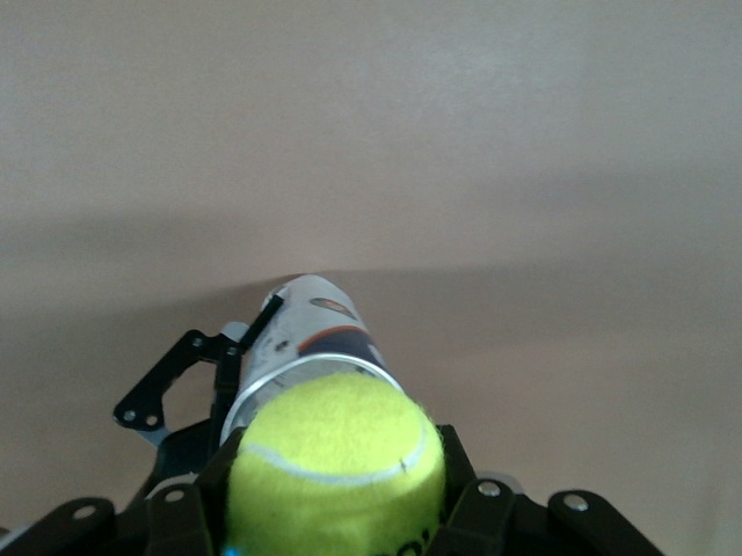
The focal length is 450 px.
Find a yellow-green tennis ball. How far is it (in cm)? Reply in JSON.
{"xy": [339, 474], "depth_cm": 10.6}
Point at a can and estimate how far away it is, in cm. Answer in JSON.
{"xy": [318, 336], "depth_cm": 19.5}
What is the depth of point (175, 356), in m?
0.24
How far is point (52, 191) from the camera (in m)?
0.32
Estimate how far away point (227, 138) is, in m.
0.33
